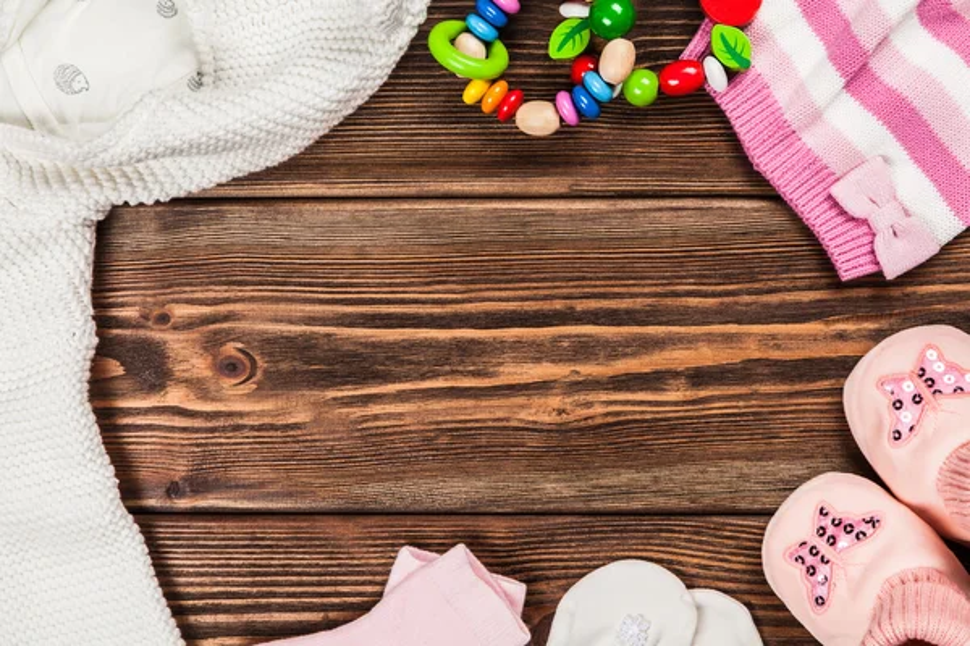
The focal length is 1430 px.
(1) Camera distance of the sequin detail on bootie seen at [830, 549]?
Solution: About 30.8in from the camera.
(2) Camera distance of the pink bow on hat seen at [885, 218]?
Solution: About 30.1in from the camera.
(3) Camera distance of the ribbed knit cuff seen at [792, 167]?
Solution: About 30.5in from the camera.
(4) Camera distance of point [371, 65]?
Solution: About 30.4in from the camera.
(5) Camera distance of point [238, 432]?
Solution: About 31.3in from the camera.
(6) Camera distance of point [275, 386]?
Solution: About 31.2in from the camera.
